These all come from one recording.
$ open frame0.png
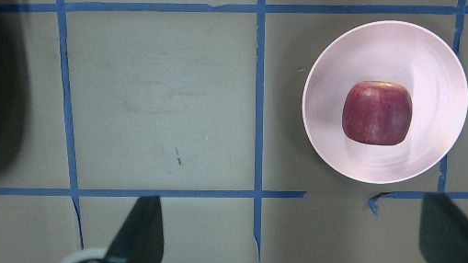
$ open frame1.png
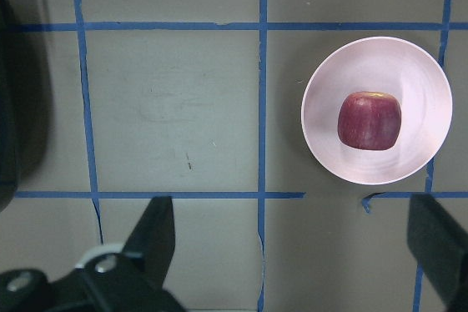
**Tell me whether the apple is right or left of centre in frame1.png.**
right

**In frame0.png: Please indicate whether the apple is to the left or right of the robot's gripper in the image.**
right

